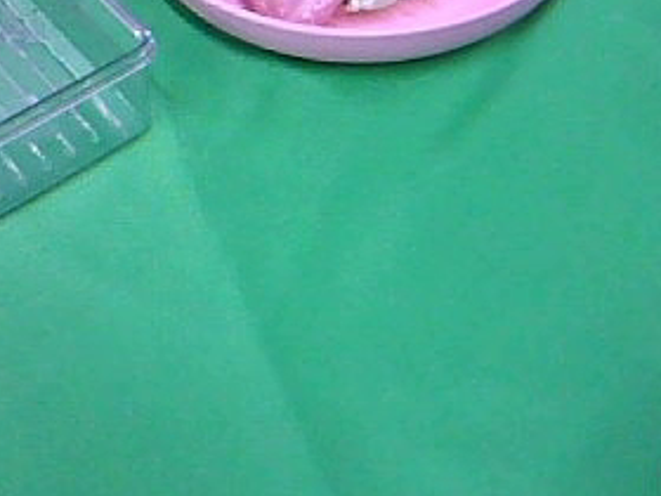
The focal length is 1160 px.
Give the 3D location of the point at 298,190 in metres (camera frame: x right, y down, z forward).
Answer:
(-0.012, -0.022, 0.445)

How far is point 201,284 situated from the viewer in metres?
0.42

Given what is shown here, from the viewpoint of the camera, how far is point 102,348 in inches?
16.02

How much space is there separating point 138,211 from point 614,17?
0.22 m

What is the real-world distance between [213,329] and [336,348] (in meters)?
0.04

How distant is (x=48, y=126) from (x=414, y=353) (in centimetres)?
15.5

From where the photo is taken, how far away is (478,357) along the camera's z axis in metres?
0.41

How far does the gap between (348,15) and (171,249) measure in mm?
132

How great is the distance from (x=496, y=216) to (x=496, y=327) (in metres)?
0.05

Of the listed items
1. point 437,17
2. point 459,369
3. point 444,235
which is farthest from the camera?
point 437,17

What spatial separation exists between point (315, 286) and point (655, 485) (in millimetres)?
129

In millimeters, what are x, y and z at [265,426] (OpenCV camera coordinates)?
(-21, 58, 391)

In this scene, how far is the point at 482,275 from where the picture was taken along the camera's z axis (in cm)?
42.4

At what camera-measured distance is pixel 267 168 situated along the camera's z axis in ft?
1.48

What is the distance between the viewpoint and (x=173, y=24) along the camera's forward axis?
0.49 meters

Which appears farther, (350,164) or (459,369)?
(350,164)

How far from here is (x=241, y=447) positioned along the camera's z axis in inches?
15.24

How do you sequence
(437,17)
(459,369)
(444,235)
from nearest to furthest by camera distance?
1. (459,369)
2. (444,235)
3. (437,17)

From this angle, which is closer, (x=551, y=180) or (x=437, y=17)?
(x=551, y=180)

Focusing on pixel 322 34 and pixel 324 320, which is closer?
pixel 324 320

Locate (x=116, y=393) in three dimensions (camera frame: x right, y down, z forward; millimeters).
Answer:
(-72, 48, 397)

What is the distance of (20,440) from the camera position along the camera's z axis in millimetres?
388

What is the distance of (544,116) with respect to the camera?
18.33 inches
